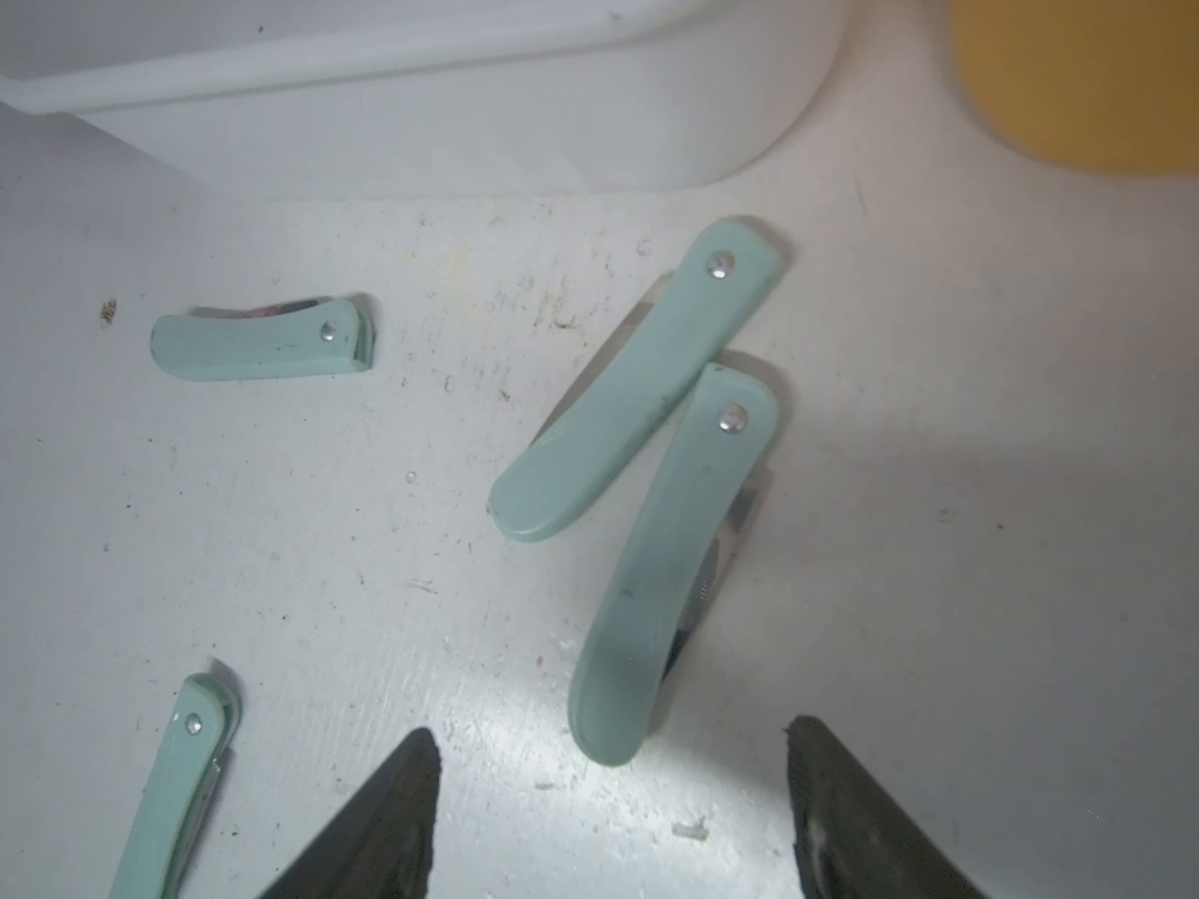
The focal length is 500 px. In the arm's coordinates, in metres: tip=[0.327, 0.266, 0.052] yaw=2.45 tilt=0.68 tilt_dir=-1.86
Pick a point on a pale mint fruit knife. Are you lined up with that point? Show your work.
Pale mint fruit knife: at (668, 338)
Spot straight below the gripper: (620, 699)
Offset right in the picture ≈ 0.014 m
Offset up in the picture ≈ 0.086 m
Picture right, in the arm's axes = (cos(yaw), sin(yaw)) = (cos(2.45), sin(2.45)) = (-0.770, 0.638)
Picture up, in the arm's axes = (-sin(yaw), cos(yaw)) = (-0.638, -0.770)
Move = offset right × picture right + offset up × picture up = 0.014 × (-0.770, 0.638) + 0.086 × (-0.638, -0.770) = (-0.066, -0.057) m
Goal = tip + move = (0.327, 0.266) + (-0.066, -0.057) = (0.261, 0.209) m
Length of the move = √((-0.066)² + (-0.057)²) = 0.087 m
Lined up (within 0.02 m)? 0.087 ≥ 0.02, so no
